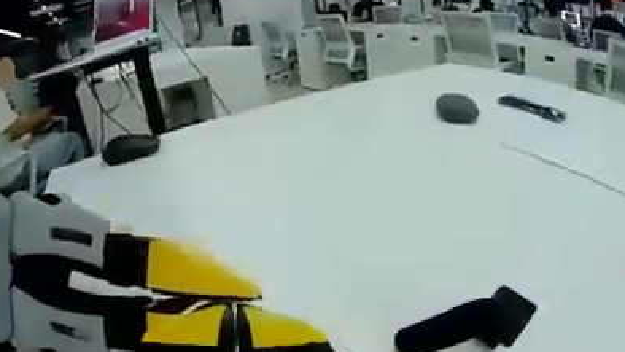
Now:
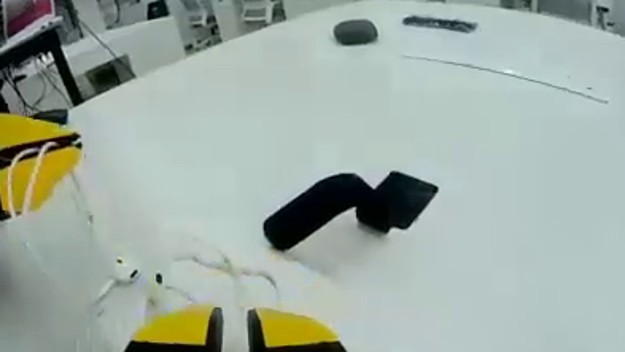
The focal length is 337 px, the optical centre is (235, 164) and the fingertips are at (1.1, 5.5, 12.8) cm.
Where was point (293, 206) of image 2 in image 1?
[427, 324]
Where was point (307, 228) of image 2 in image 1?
[437, 345]
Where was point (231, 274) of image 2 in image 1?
out of view
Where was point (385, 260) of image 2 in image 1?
out of view
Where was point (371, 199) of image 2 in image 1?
[493, 320]
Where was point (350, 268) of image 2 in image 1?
out of view
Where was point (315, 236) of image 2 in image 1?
out of view
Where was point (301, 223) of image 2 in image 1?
[431, 340]
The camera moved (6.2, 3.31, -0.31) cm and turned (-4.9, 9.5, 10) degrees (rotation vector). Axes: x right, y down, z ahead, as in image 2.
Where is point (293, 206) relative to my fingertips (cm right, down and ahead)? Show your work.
Match in image 1: (427, 324)
Lens distortion: too large to triangulate
Estimated depth ≈ 16.7 cm
Right of the camera = (x - centre x) × depth / focal length = (293 - 235) × 16.7 / 337 = 2.9 cm
Down from the camera = (y - centre y) × depth / focal length = (206 - 164) × 16.7 / 337 = 2.1 cm
Offset = (right, down, depth) - fingertips = (2.9, 2.1, 16.7) - (1.1, 5.5, 12.8) = (1.8, -3.4, 3.9) cm
Would closing now pinch that exact spot? no
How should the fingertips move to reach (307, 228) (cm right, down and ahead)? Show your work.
Match in image 1: (437, 345)
Lens distortion: too large to triangulate
Estimated depth ≈ 16.4 cm
Right of the camera = (x - centre x) × depth / focal length = (307 - 235) × 16.4 / 337 = 3.5 cm
Down from the camera = (y - centre y) × depth / focal length = (228 - 164) × 16.4 / 337 = 3.1 cm
Offset = (right, down, depth) - fingertips = (3.5, 3.1, 16.4) - (1.1, 5.5, 12.8) = (2.4, -2.4, 3.6) cm
Would closing now pinch that exact spot? no
